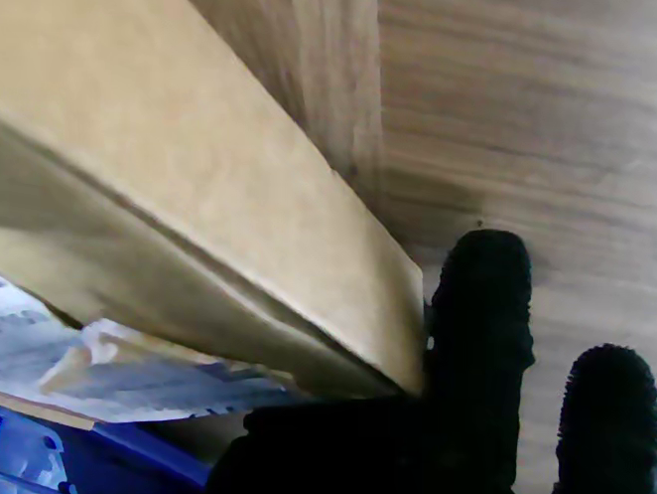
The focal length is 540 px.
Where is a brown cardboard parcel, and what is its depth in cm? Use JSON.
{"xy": [60, 138], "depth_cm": 5.4}
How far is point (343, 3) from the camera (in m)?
0.075
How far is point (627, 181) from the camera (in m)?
0.097
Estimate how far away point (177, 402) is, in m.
0.113
